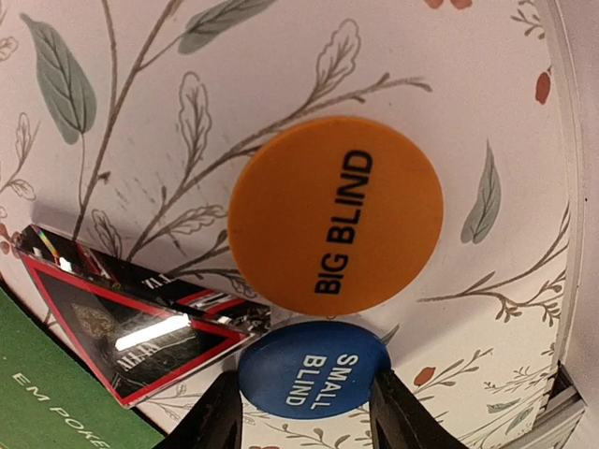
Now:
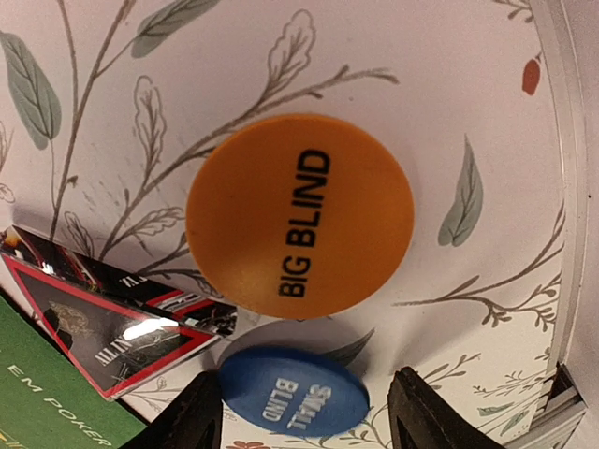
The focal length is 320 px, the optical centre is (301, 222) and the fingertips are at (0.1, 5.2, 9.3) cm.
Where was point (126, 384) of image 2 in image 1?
[148, 390]
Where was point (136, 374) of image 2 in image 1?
[161, 379]
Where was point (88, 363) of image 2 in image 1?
[109, 369]
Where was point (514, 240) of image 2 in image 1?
[526, 238]
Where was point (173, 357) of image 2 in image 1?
[204, 359]
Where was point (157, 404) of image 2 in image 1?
[174, 411]
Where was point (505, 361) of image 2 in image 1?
[515, 356]
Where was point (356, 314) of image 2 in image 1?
[384, 310]
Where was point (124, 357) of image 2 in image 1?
[149, 361]
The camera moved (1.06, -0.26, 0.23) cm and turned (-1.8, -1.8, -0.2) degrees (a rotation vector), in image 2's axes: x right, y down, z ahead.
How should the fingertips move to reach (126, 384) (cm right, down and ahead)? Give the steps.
Same point in image 1: (148, 390)
Lens distortion: too large to triangulate
Depth ≈ 8.1 cm
Right of the camera ≈ -5.5 cm
Down from the camera ≈ 5.1 cm
Offset = (right, down, depth) - fingertips = (-5.5, 5.1, 8.1) - (0.1, 5.2, 9.3) = (-5.6, -0.1, -1.2) cm
Between the fingers? no
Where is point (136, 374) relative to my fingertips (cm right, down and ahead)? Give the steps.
Same point in image 1: (161, 379)
Lens distortion: too large to triangulate
Depth ≈ 7.8 cm
Right of the camera ≈ -4.8 cm
Down from the camera ≈ 4.5 cm
Offset = (right, down, depth) - fingertips = (-4.8, 4.5, 7.8) - (0.1, 5.2, 9.3) = (-4.9, -0.7, -1.5) cm
Between the fingers? maybe
